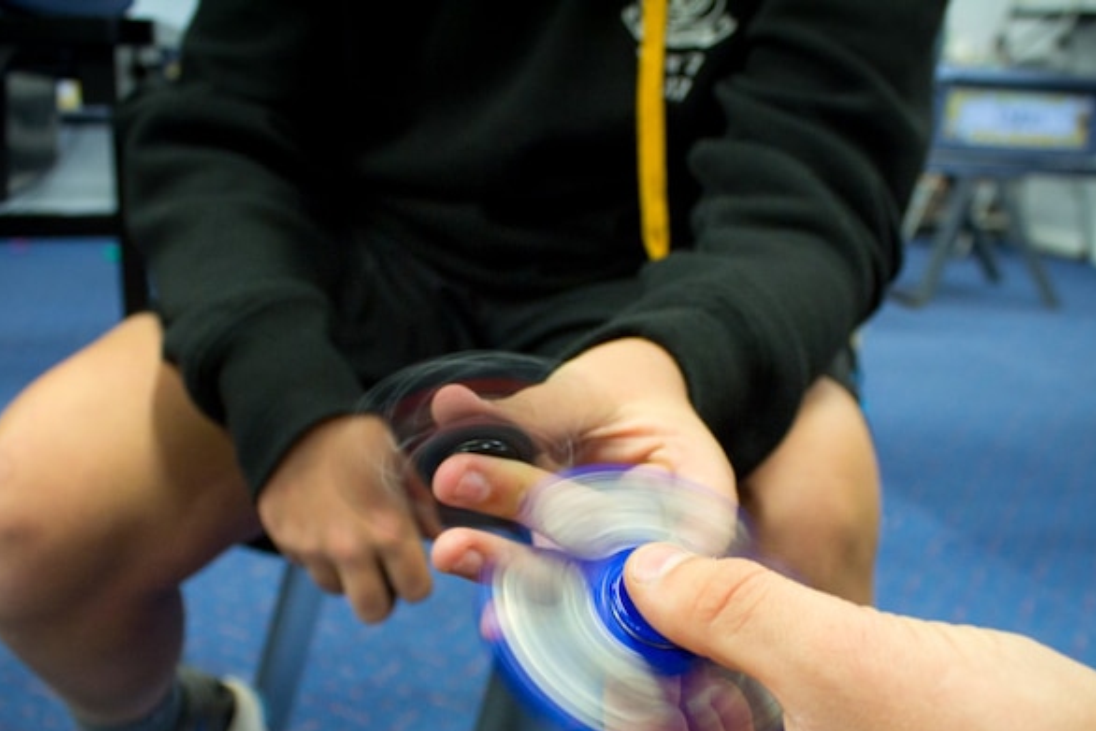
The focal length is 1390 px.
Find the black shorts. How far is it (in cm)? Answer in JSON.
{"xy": [466, 318], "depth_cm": 90.8}
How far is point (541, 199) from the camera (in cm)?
93.2
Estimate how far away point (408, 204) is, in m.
0.95
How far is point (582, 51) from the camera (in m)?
0.92
